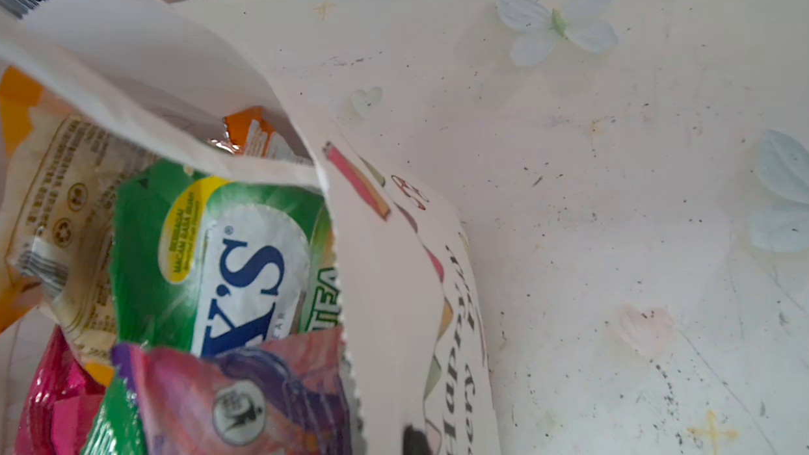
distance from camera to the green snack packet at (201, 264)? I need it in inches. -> 5.2
